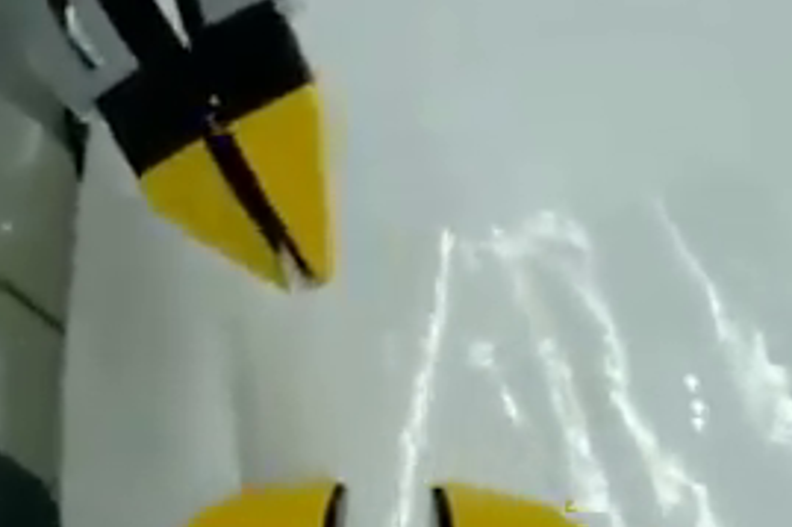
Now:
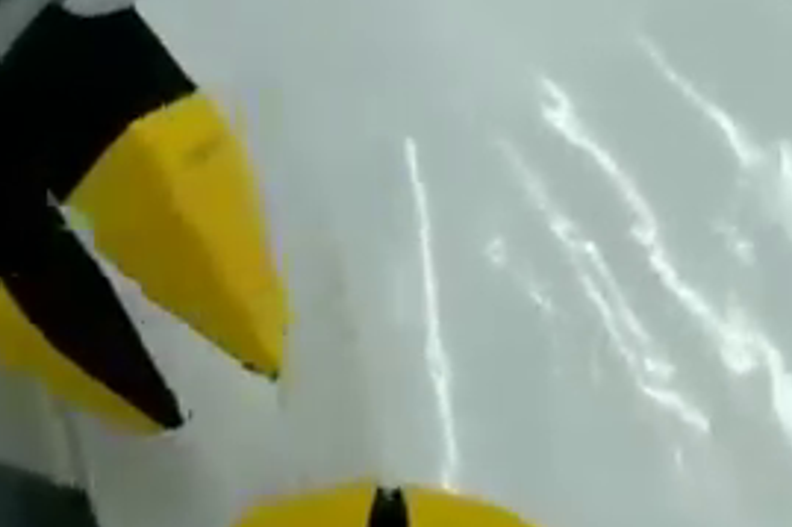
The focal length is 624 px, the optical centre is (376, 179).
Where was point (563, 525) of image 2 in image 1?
out of view
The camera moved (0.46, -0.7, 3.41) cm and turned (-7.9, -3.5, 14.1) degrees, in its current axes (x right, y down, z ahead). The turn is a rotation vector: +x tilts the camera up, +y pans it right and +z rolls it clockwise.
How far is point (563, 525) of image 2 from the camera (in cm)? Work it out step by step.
Match in image 1: out of view, so can't triangulate
Depth by eye ≈ 13.5 cm
